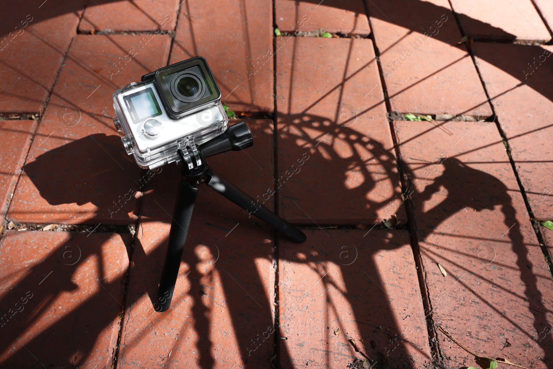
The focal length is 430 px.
Question: need width of the red paving tile at (86, 138)
Use cm. Tell me briefly.
Answer: Looks like 11.2 centimeters.

Question: The tripod: how wide? Use cm. Tell me briefly.
Answer: Close to 9.6 centimeters.

Question: The action camera — how wide is it in reality? Use cm. Answer in a sentence.
Answer: It's about 6.7 centimeters across.

Question: Let's figure out how wide the camera lens at (187, 86) is. Use cm. Tell me briefly.
Answer: Best guess: 2.1 centimeters.

Question: So how long's the camera's white front panel? Use cm. Tell me briefly.
Answer: About 6.0 centimeters.

Question: How much length does the tripod have? Use cm. Tell me briefly.
Answer: About 14.6 centimeters.

